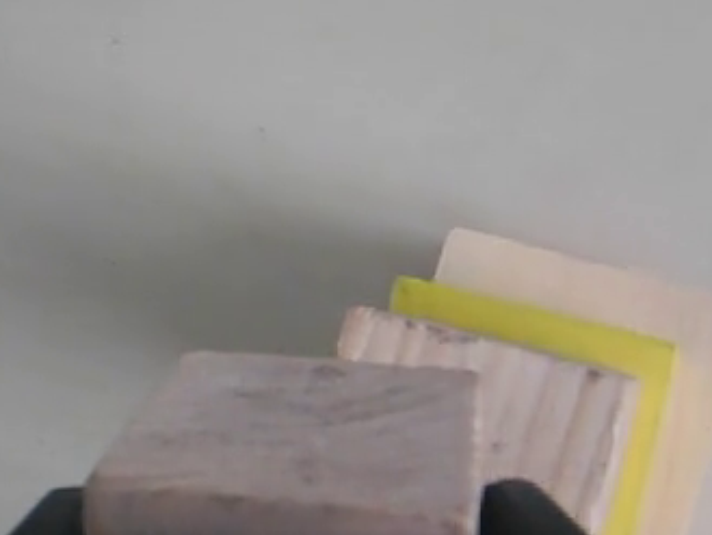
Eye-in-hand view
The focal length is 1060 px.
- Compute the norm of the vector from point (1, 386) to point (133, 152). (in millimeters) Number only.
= 111
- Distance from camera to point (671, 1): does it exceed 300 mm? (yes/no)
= yes
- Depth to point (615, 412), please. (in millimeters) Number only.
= 172
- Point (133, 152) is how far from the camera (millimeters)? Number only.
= 419
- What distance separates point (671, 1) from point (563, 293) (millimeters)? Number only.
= 130
